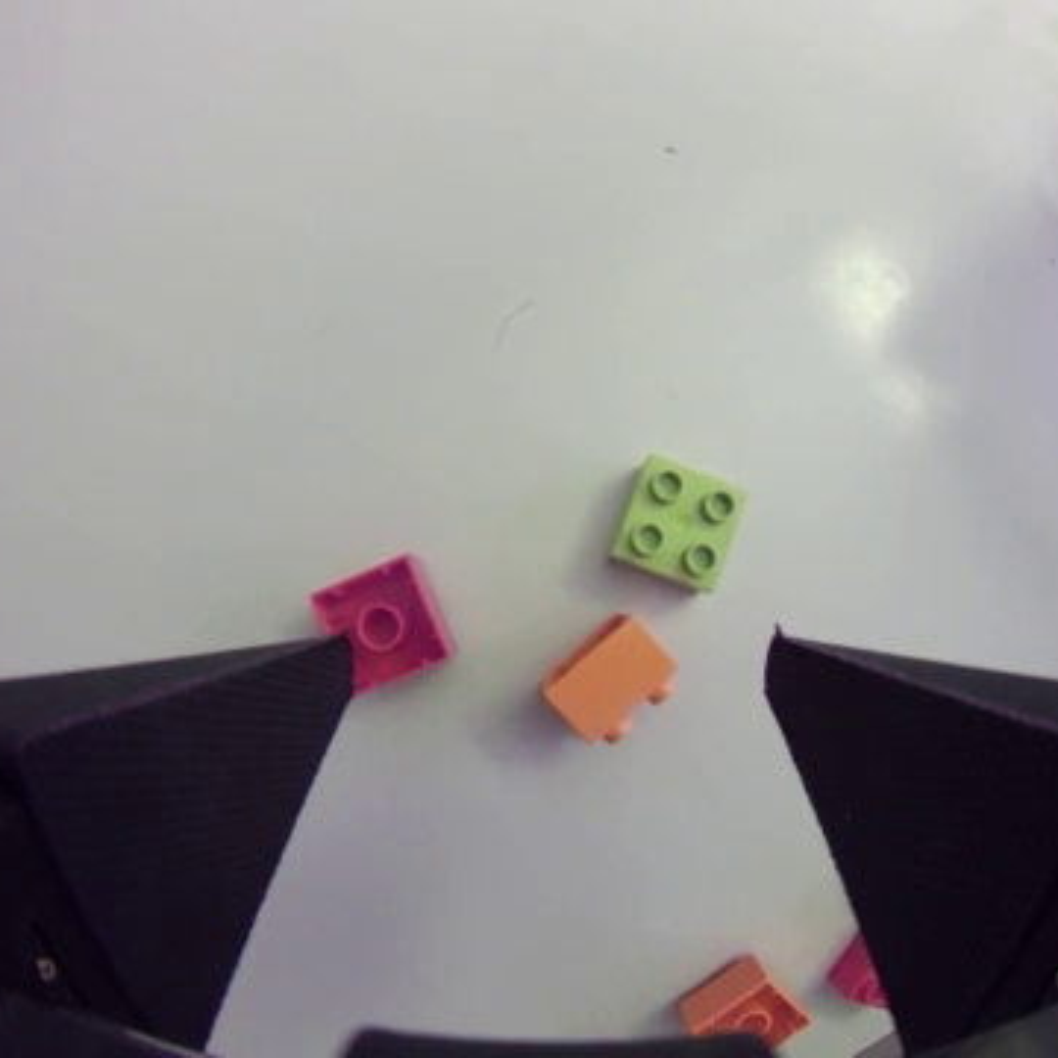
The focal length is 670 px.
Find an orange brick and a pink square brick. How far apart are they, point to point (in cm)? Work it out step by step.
Orange brick: at (609, 677), depth ≈ 16.7 cm
Pink square brick: at (380, 615), depth ≈ 18.0 cm
Gap across the image ≈ 6.4 cm
Depth gap = 18.0 − 16.7 = 1.3 cm
Total distance = √(gap across the image² + depth gap²) = √(6.4² + 1.3²) = 6.5 cm
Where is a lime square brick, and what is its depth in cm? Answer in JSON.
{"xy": [680, 521], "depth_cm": 18.5}
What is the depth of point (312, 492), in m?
0.20
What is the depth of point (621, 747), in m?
0.19
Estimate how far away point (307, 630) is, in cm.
19.7
